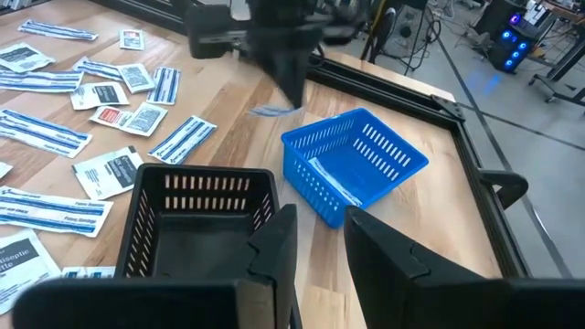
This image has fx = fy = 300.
What horizontal-and-vertical displacement aligns the gripper with the black basket at pixel (197, 224)? Answer in a sentence.
The move is 10.0 cm left and 9.3 cm down.
How far does the hand need to go straight ahead to be even with the black basket at pixel (197, 224)? Answer in a sentence.
The black basket at pixel (197, 224) is 14.4 cm ahead.
Where's the blue basket at pixel (356, 164) relative to the claw, left or right? Tell me briefly.
Right, that's it.
Along the approach direction, how far must the gripper still advance to reach the blue basket at pixel (356, 164)? Tell me briefly.
Something like 27.8 cm.
